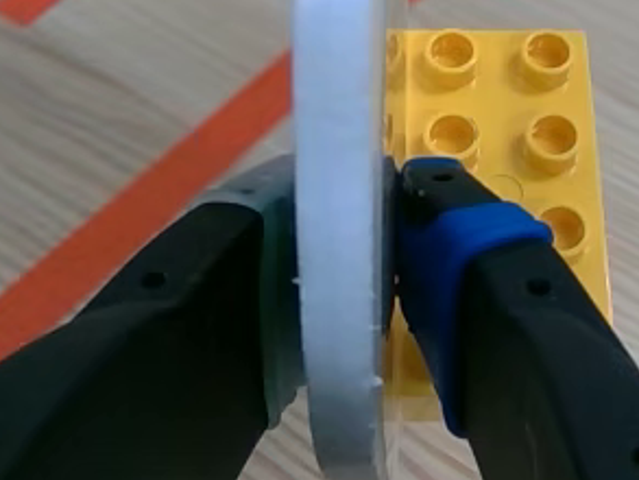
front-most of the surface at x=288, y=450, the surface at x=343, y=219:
surface at x=343, y=219
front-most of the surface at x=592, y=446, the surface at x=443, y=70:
surface at x=592, y=446
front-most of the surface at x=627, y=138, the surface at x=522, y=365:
surface at x=522, y=365
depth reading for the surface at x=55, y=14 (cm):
31
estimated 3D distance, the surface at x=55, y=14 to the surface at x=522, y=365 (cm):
27
